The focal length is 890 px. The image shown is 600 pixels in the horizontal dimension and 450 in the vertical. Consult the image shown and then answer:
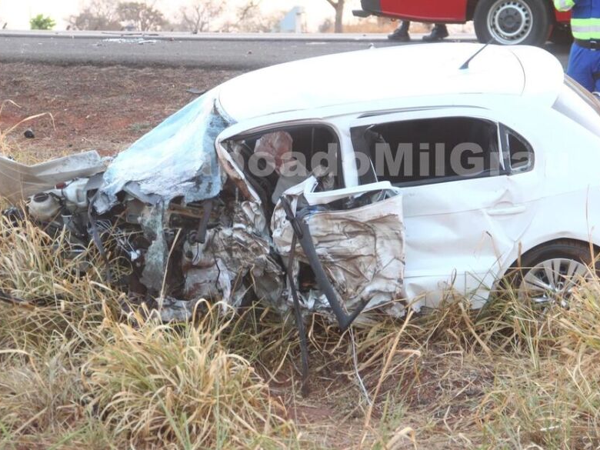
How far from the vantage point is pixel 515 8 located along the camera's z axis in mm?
11280

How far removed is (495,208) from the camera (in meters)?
4.93

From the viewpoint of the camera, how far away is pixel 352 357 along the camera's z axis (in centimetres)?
493

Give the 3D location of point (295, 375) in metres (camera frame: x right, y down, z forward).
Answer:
(-0.03, 0.84, 4.97)

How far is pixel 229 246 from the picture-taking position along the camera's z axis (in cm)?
489

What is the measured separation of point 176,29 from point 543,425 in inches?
938

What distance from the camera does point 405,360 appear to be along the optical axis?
15.6 feet

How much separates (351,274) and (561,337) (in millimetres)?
1153

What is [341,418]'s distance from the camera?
4.54 metres

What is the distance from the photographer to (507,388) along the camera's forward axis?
14.3 feet

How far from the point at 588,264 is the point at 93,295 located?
282 cm

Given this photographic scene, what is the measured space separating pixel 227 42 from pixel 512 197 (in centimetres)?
1005

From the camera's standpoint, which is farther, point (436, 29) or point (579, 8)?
point (436, 29)

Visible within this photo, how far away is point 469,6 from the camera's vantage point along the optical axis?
11.6 meters

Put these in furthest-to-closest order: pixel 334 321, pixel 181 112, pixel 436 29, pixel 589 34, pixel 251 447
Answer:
pixel 436 29
pixel 589 34
pixel 181 112
pixel 334 321
pixel 251 447

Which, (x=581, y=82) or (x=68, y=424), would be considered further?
(x=581, y=82)

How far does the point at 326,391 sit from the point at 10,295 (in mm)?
1917

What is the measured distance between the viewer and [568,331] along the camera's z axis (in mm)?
4664

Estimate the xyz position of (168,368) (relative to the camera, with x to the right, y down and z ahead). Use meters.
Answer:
(-0.64, 0.70, 4.32)

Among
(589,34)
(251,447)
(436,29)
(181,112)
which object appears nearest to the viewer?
(251,447)

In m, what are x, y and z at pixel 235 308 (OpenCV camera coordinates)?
(-0.36, 0.47, 4.94)

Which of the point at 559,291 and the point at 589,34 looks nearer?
the point at 559,291

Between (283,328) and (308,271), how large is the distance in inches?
14.0
